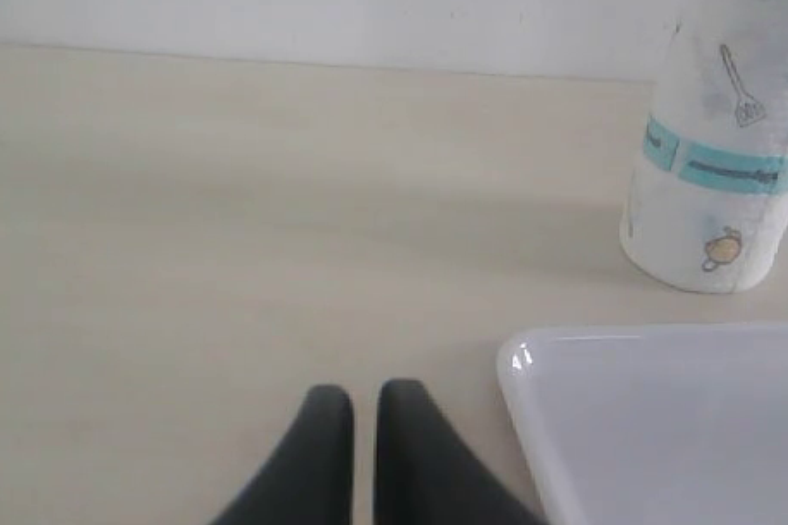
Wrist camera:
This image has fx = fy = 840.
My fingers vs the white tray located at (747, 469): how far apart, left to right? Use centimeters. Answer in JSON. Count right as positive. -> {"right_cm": 14.8}
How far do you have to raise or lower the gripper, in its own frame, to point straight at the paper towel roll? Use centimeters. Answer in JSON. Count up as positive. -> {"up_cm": 0.7}
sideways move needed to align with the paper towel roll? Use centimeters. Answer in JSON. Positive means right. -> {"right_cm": 17.3}
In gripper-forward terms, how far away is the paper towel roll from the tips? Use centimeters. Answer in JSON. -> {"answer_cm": 29.1}
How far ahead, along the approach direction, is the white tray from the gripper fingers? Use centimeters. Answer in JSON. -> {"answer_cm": 18.2}
